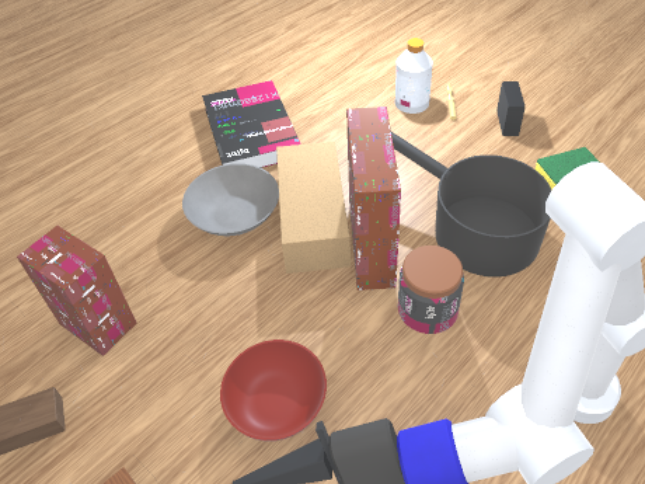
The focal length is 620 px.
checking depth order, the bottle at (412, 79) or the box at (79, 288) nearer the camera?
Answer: the box
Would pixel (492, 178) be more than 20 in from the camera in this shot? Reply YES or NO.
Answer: YES
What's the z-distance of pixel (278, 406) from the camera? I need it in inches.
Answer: around 32.3 in
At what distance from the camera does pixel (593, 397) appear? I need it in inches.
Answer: around 30.2 in
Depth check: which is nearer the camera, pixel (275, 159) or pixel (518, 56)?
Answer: pixel (275, 159)
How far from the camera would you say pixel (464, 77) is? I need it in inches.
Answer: around 49.3 in
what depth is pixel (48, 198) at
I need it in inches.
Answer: around 42.9 in
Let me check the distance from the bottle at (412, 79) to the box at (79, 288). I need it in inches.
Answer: around 26.7 in
